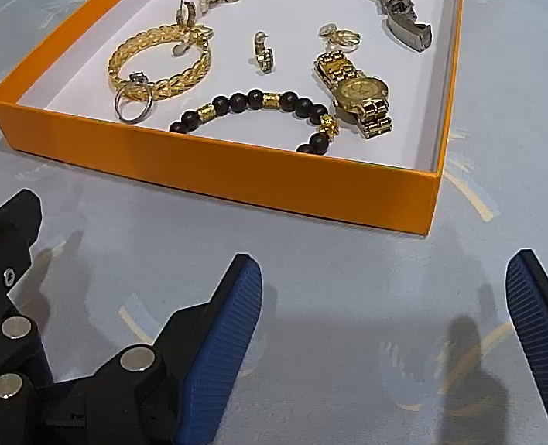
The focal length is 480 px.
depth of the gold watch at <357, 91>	195 millimetres.
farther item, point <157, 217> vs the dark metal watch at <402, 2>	The dark metal watch at <402, 2>.
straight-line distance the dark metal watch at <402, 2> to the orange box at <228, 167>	153 millimetres.
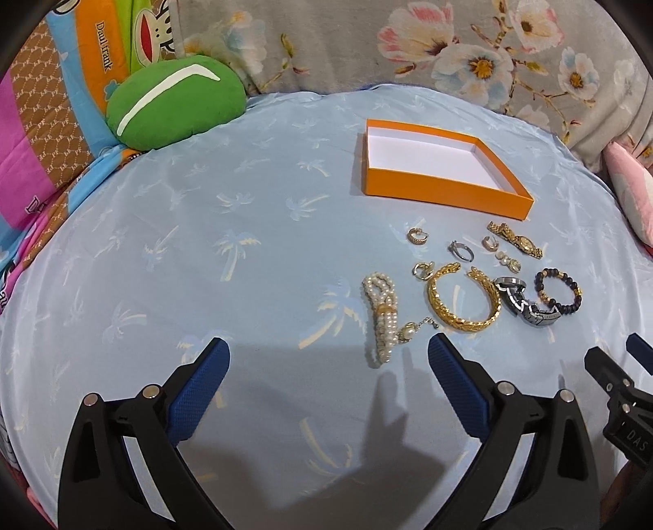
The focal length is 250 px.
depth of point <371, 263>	192 millimetres.
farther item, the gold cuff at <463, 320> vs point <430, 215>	Point <430, 215>.
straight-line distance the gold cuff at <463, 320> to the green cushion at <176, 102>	630 millimetres.
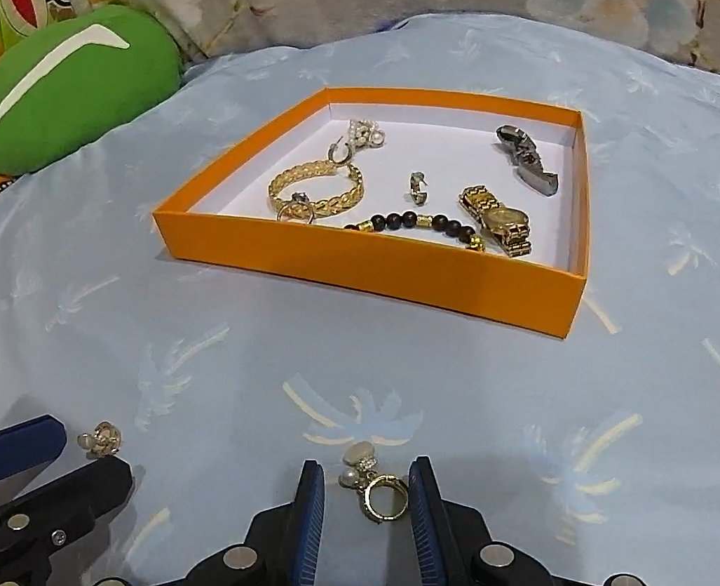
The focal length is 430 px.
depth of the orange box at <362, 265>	177 millimetres.
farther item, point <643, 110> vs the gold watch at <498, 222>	Point <643, 110>.
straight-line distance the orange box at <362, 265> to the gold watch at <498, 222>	73 millimetres.
